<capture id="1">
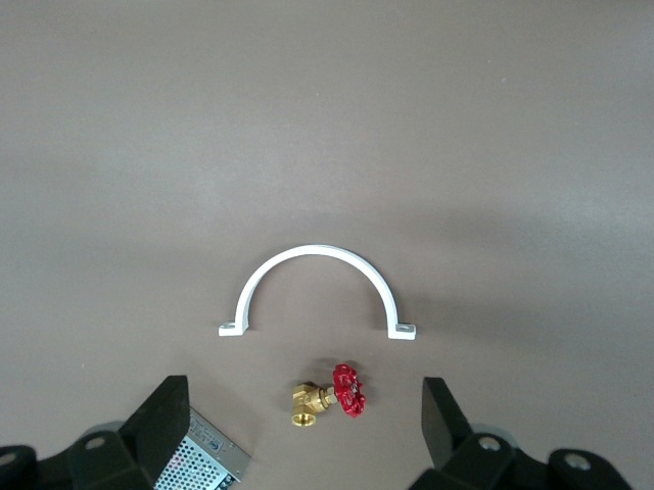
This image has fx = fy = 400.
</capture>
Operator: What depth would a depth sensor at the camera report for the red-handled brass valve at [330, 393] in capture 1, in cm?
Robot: 39.8 cm.
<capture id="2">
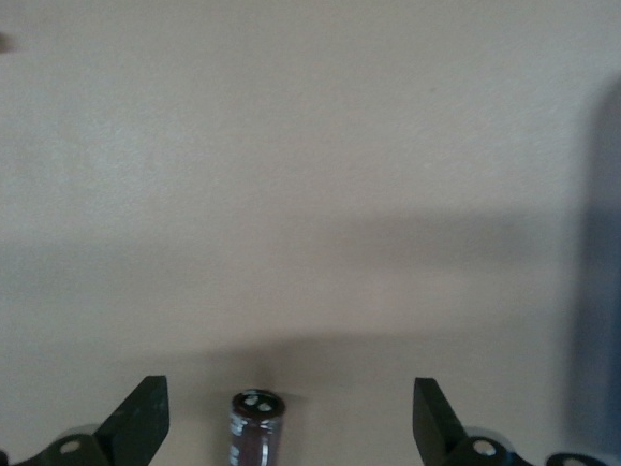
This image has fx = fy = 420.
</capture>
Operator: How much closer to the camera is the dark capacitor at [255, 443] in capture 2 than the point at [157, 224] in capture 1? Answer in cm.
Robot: 21.4 cm.
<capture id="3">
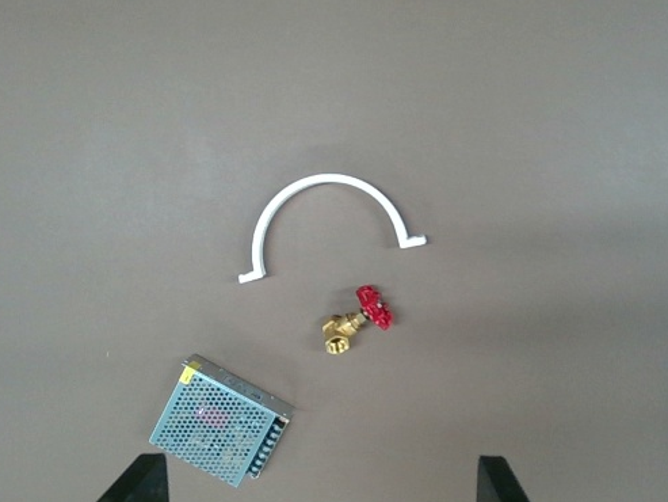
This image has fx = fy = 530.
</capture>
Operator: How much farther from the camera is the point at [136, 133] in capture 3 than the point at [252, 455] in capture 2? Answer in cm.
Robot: 36.6 cm.
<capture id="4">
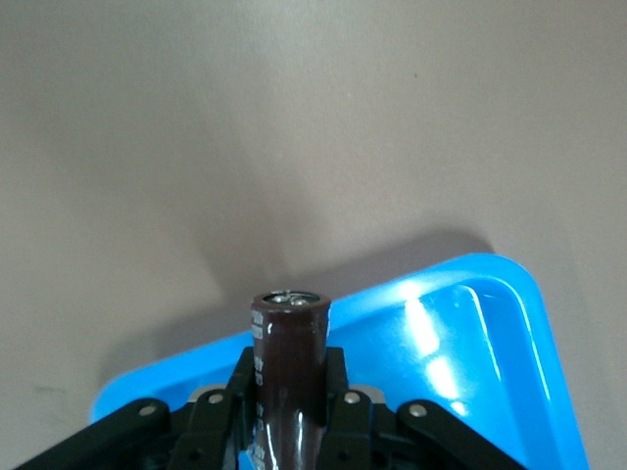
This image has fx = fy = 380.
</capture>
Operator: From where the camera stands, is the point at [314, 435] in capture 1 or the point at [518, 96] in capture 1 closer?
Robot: The point at [518, 96] in capture 1.
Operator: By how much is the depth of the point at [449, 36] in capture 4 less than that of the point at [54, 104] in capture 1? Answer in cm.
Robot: 20.4 cm.
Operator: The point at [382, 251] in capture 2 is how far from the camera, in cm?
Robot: 22.8 cm.
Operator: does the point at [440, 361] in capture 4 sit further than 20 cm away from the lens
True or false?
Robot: True.
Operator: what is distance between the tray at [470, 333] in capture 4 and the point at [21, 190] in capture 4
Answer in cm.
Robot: 28.6 cm.
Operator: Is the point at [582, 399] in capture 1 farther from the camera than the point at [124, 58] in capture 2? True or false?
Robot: True.
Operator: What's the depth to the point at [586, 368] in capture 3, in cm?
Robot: 55.6 cm.
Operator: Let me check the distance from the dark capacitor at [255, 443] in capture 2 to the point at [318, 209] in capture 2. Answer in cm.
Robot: 12.5 cm.
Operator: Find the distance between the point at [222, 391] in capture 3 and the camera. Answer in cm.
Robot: 55.4 cm.
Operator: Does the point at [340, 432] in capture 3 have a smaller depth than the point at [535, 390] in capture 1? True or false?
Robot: False.
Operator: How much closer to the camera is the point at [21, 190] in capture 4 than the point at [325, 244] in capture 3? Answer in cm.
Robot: 34.7 cm.
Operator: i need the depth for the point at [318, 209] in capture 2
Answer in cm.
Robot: 22.6 cm.
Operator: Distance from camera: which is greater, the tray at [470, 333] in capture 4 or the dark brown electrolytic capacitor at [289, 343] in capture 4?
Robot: The tray.
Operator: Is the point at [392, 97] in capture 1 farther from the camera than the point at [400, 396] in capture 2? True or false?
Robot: True.
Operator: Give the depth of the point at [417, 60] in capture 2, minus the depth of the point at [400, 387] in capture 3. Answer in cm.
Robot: -35.5 cm.
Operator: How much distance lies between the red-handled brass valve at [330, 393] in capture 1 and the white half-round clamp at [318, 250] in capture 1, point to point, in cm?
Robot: 14.5 cm.
